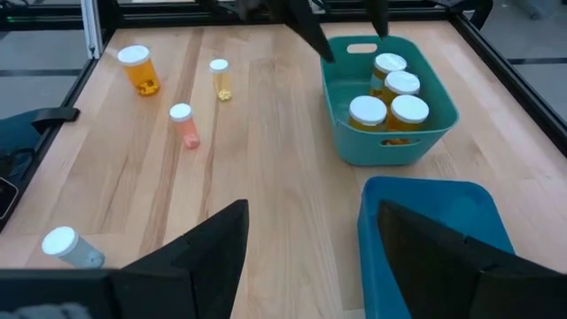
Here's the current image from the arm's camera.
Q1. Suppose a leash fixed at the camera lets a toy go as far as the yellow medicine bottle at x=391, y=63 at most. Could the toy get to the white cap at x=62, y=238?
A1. Yes

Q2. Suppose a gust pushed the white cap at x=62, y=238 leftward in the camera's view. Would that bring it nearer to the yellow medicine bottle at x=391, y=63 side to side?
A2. No

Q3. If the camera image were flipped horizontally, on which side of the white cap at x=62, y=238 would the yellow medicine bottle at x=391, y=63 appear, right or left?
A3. Left

